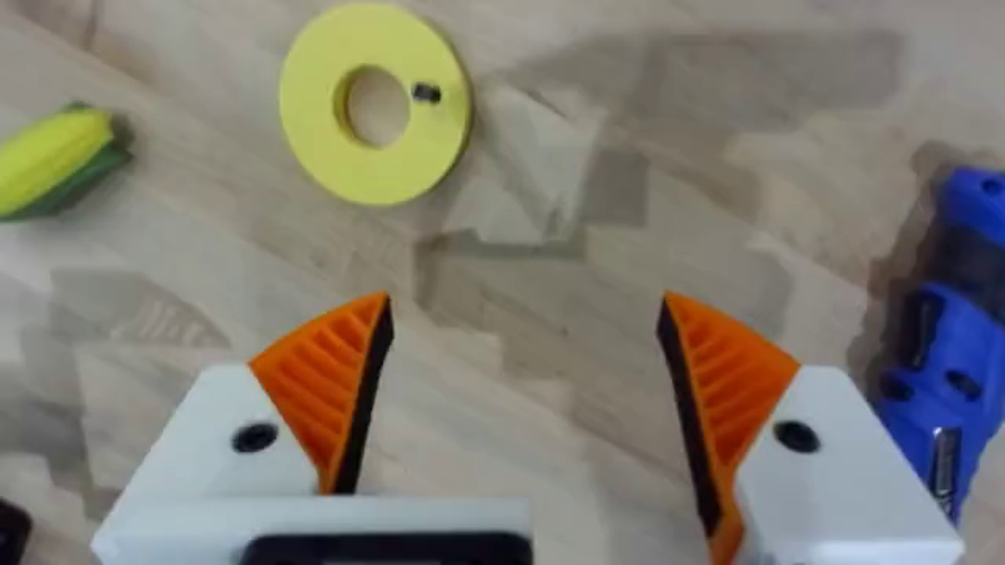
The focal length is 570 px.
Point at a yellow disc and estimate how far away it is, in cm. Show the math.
Position in the image: (365, 36)
Edge pixels: (302, 31), (444, 173)
Span in pixels = √((444 - 302)² + (173 - 31)²) = 201 px
Real span ≈ 8.8 cm
Distance from the camera = focal length × real span / span in pixels = 570 × 8.8 / 201 = 25.0 cm
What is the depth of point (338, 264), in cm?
30.3
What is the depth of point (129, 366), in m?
0.333
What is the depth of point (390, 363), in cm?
31.6
